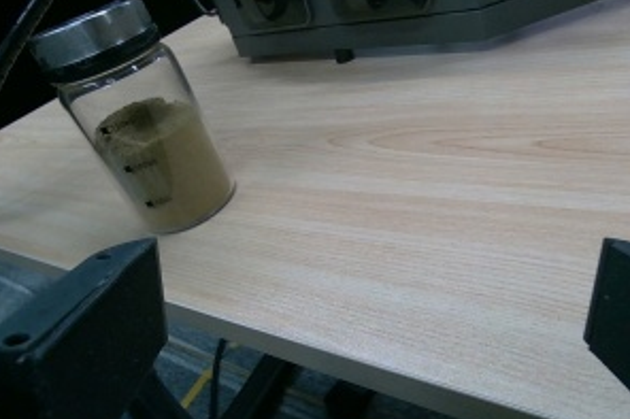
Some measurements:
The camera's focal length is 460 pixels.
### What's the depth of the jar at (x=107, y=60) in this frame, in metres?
0.172 m

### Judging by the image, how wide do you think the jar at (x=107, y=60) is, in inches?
1.8 in

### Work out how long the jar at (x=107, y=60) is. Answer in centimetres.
9.2 cm

